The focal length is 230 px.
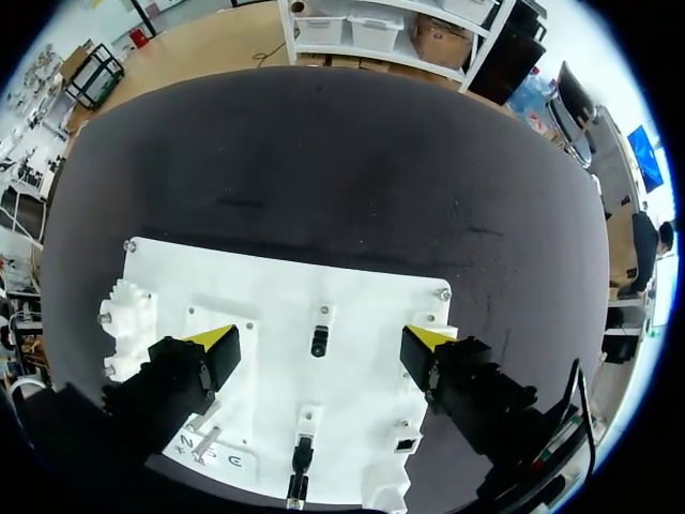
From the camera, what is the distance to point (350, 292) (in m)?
0.15

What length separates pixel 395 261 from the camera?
16.4 cm

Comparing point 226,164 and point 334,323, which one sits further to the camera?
point 226,164

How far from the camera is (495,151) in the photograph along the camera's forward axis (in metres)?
0.18

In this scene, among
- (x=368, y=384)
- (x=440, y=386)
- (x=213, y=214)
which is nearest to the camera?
(x=440, y=386)

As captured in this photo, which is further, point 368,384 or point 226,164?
point 226,164

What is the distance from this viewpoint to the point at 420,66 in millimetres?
891

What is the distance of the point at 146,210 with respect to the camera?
171mm

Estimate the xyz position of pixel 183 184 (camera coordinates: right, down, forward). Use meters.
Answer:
(-0.137, -0.061, 0.174)

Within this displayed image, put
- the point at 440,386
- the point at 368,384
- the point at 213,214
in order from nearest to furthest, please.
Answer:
the point at 440,386
the point at 368,384
the point at 213,214

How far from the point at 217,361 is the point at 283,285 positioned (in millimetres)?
80

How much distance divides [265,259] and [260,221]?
33mm

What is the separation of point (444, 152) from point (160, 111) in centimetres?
34.1

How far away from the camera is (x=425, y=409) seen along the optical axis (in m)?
0.14

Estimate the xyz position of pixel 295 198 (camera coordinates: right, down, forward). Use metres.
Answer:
(-0.026, -0.040, 0.171)

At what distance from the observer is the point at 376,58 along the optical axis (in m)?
0.91

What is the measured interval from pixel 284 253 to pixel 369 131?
0.425 feet

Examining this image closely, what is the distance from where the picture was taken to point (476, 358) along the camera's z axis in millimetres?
64

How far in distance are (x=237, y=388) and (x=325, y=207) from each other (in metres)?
0.15

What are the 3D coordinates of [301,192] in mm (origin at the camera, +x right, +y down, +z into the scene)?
(-22, -45, 172)

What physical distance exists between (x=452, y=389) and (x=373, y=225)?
0.418ft

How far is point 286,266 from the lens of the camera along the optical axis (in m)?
0.16

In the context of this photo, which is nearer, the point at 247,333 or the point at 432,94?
the point at 247,333
